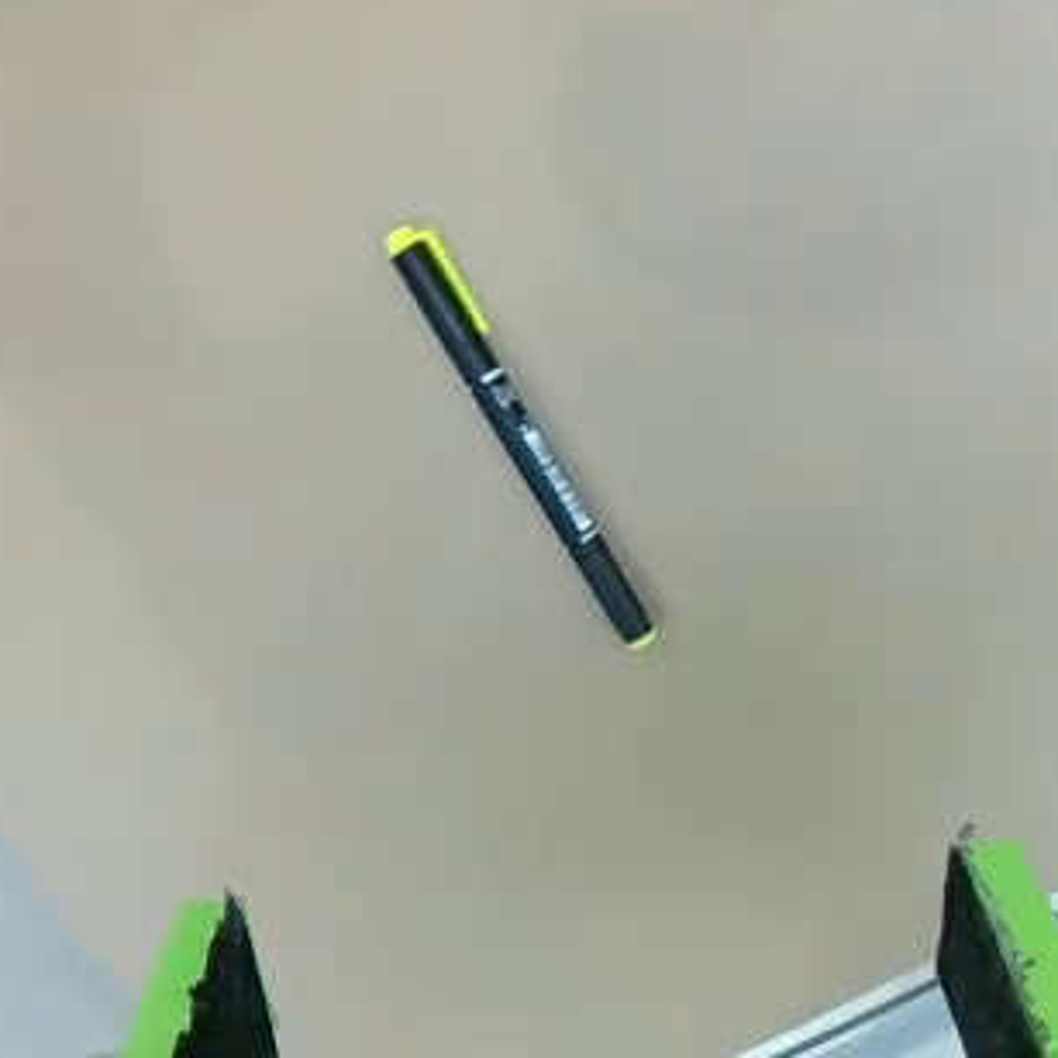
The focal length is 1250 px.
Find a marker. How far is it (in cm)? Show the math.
Position in the image: (453, 315)
Edges: (401, 228), (650, 641)
Size in the image = sqrt((650 - 401)^2 + (641 - 228)^2) = 482 px
Actual size ≈ 13.5 cm
Depth = focal length * actual size / size in the image = 1250 * 13.5 / 482 = 35.0 cm
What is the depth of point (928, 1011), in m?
0.506
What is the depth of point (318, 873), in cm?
39.2
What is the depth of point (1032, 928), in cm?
11.4
